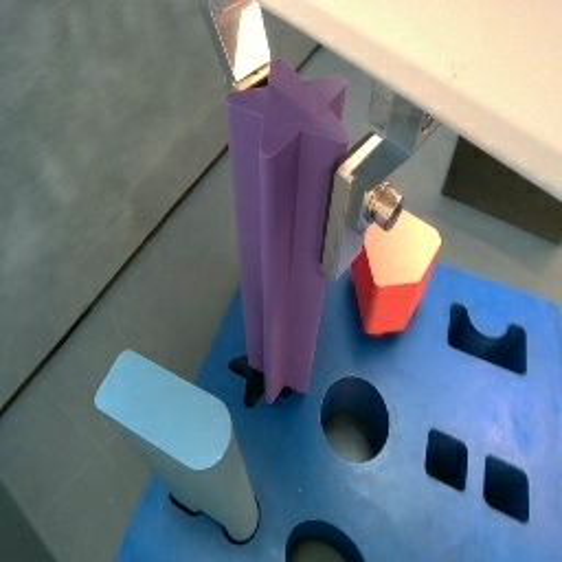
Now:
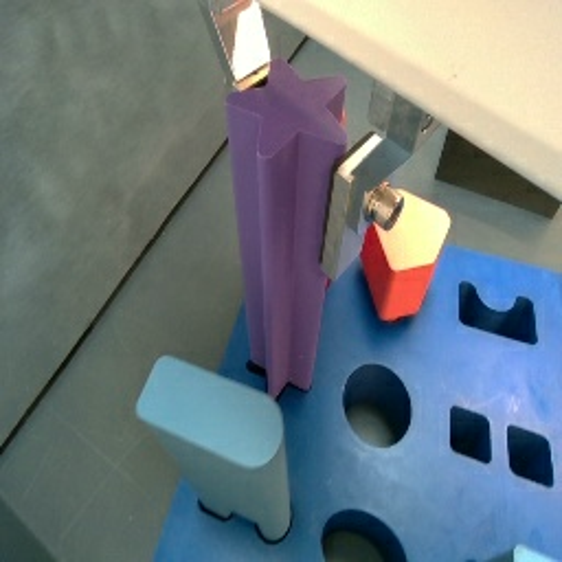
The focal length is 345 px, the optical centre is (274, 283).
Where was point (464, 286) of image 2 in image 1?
[456, 307]
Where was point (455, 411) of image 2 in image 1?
[433, 434]
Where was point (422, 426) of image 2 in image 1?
[398, 446]
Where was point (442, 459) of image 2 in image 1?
[415, 482]
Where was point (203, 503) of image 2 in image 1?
[173, 496]
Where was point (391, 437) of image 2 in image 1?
[370, 454]
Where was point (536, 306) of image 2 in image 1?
[529, 336]
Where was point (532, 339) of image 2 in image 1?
[521, 369]
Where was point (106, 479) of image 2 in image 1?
[90, 460]
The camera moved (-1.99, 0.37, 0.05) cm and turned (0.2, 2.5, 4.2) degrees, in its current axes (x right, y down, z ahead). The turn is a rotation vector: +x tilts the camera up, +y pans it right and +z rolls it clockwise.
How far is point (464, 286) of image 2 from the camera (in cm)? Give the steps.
Match in image 1: (456, 307)
Lens distortion: small
Without the rotation = (456, 307) rotated by (-0.2, -2.5, -4.2) degrees = (438, 295)
Disparity in x = 438 - 464 = -26 px
Pixels from centre = 438 - 274 = 164 px
Depth = (focal length × move right - pixels from centre × move ahead) / disparity = (345 × (-1.99) - 164 × 0.05) / (-26) = (-686.55 - 8.2) / (-26) = -694.75 / (-26) = 26.7 cm
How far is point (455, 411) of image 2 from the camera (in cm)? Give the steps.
Match in image 1: (433, 434)
Lens distortion: small, but non-square pixels can throw off triangulation
Estimated depth ≈ 22.0 cm
